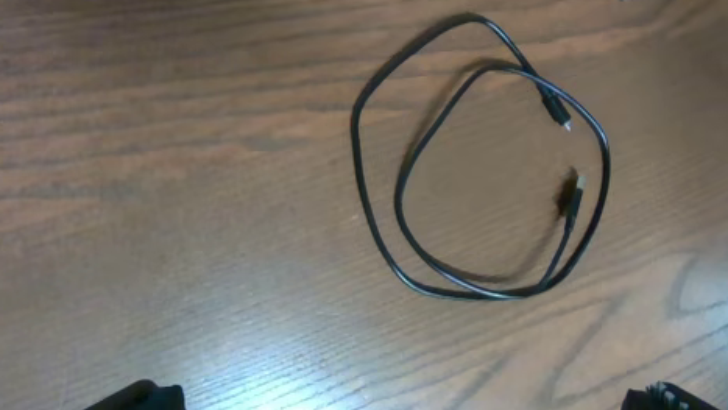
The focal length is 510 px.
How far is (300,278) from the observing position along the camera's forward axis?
1.003ft

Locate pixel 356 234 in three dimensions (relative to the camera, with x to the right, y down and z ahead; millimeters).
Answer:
(-4, 19, 317)

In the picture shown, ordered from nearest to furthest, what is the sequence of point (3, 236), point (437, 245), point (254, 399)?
point (3, 236), point (254, 399), point (437, 245)

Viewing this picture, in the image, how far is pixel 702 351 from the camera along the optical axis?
0.400m

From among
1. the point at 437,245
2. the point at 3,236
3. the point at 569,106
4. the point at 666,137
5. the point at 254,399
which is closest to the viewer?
the point at 3,236

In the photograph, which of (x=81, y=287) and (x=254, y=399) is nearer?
(x=81, y=287)

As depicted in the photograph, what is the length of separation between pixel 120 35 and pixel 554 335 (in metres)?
0.335

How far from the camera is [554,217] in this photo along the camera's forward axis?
14.24 inches

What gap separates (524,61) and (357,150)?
5.59 inches

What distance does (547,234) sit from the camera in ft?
1.177

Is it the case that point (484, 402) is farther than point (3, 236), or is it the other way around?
point (484, 402)

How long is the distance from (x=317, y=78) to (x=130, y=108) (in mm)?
105

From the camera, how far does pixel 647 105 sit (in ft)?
1.289

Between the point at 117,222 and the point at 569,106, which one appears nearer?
the point at 117,222

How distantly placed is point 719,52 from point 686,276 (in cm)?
19.8

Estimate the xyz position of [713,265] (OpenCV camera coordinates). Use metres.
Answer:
(0.300, 0.052, 0.407)

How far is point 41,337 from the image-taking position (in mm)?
267

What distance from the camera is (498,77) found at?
354 mm

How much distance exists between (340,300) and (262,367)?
60 millimetres

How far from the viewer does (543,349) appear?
35.3 cm

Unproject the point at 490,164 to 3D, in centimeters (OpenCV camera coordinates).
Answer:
(8.8, -2.8, 34.8)

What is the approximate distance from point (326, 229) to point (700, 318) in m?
0.330

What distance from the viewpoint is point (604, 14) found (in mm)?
384
